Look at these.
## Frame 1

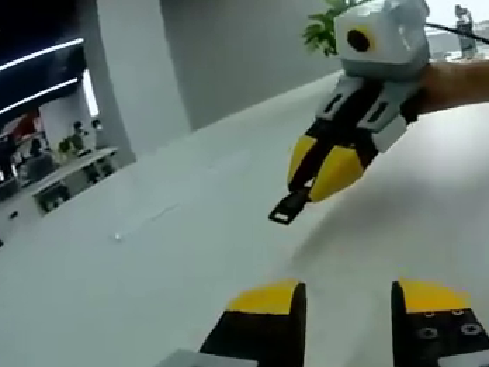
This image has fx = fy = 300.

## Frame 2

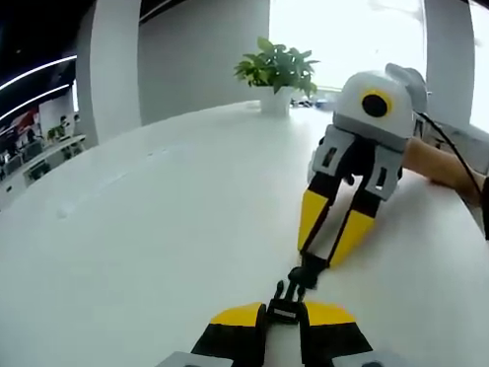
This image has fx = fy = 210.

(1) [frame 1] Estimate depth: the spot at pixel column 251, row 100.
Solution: Roughly 3.20 meters.
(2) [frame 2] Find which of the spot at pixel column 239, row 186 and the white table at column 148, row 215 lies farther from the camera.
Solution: My answer is the spot at pixel column 239, row 186.
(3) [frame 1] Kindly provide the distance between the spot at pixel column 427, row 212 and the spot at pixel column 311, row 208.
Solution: Estimated: 0.11 meters.
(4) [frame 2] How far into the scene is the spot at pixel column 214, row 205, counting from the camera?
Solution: Depth: 0.24 meters.
